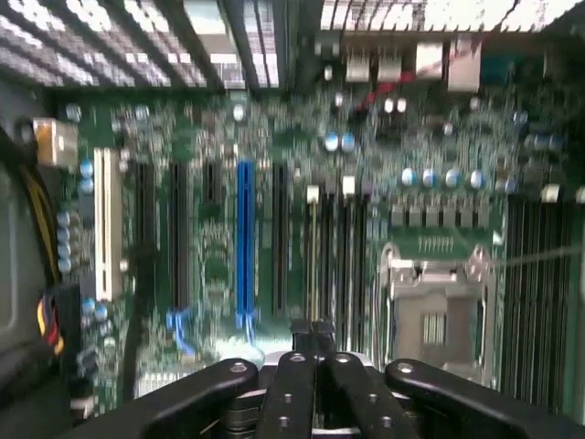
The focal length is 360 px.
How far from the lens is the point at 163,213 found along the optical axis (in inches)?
8.70

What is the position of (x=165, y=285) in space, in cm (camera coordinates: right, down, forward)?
(-7.8, 3.8, 22.3)

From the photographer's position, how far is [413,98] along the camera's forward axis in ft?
0.717

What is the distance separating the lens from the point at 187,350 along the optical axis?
0.209m

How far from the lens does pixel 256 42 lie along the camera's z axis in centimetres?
15.3

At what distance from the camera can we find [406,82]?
20.0 centimetres

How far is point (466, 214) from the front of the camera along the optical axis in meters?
0.215

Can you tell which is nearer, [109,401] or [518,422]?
[518,422]

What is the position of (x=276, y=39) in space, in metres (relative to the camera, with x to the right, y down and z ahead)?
(-0.006, -0.077, 0.151)

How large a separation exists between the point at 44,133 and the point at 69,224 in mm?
54

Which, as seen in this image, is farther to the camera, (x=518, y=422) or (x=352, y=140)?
(x=352, y=140)

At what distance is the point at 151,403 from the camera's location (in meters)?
0.082

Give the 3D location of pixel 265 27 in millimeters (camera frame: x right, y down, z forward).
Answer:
(-10, -77, 140)

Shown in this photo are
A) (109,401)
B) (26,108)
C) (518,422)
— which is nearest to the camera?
(518,422)

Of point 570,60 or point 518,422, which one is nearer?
point 518,422

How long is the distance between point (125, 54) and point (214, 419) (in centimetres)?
15.9

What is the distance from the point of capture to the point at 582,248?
0.733 feet

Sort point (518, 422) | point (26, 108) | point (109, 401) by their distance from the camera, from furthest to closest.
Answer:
point (109, 401), point (26, 108), point (518, 422)

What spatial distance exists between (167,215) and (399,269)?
146mm

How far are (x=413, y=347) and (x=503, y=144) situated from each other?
137mm

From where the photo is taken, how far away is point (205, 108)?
21.9cm

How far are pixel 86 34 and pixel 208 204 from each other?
10.4cm

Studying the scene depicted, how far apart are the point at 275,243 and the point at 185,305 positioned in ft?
0.222
